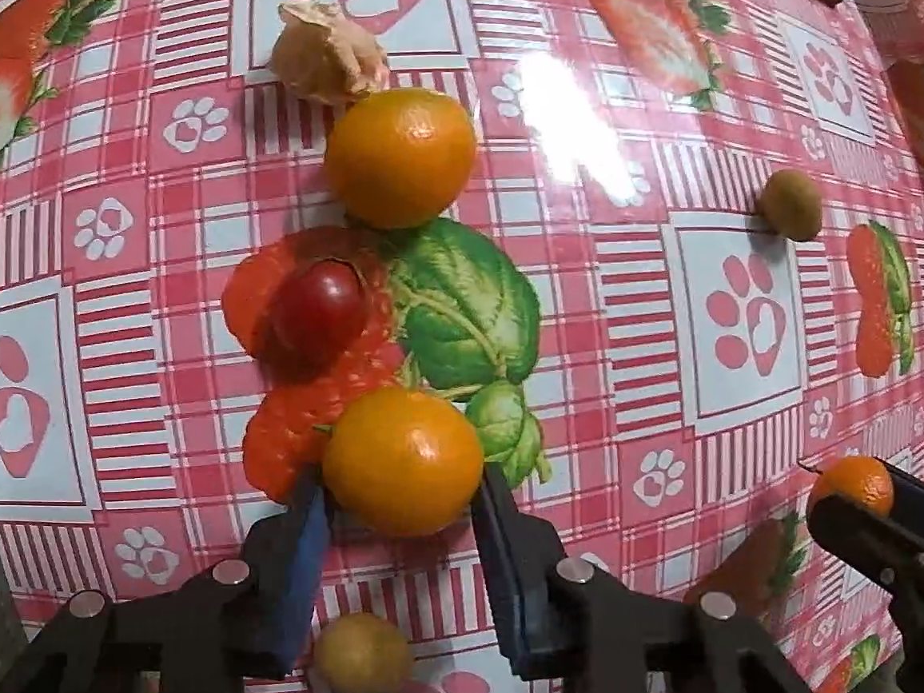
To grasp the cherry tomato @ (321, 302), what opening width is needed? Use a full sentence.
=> For the cherry tomato @ (321, 302), the width is 2.4 centimeters.
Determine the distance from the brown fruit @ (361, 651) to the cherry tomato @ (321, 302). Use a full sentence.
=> Between the brown fruit @ (361, 651) and the cherry tomato @ (321, 302), the distance is 8.7 centimeters.
